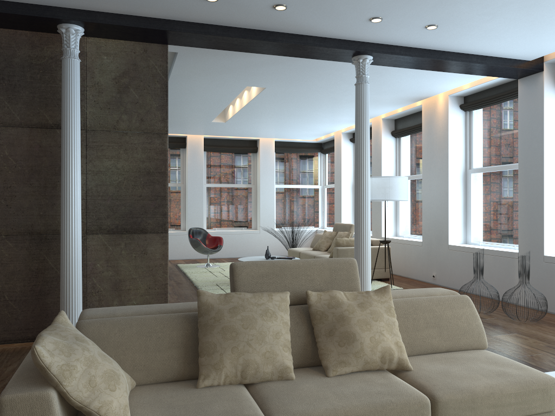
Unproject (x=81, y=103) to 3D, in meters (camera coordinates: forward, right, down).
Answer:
(4.62, -1.88, -1.01)

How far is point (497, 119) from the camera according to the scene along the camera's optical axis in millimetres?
7002

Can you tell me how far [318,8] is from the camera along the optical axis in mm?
4199

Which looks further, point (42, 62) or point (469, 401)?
point (42, 62)

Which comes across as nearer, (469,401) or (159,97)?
(469,401)

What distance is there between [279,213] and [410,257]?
4.85 meters

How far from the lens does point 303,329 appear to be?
8.72 ft

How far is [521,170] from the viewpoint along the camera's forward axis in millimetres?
6097

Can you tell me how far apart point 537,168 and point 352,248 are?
309 cm

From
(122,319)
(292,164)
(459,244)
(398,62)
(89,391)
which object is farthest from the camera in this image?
(292,164)

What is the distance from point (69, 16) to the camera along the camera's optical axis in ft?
13.7

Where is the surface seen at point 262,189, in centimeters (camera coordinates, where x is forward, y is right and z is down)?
(1220, -39, -47)

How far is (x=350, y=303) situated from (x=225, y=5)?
2.84 m

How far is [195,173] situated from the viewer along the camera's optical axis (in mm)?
11698

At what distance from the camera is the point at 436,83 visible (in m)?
6.76

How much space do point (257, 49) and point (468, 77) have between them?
312 cm

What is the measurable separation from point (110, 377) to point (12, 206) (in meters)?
3.12

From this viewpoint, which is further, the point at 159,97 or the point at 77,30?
the point at 159,97

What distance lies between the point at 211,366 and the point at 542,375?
171cm

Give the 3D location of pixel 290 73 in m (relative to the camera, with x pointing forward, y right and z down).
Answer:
(6.26, 0.17, -1.75)

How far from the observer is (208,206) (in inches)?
477

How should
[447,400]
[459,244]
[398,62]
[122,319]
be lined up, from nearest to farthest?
[447,400] → [122,319] → [398,62] → [459,244]

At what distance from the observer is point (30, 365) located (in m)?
2.03
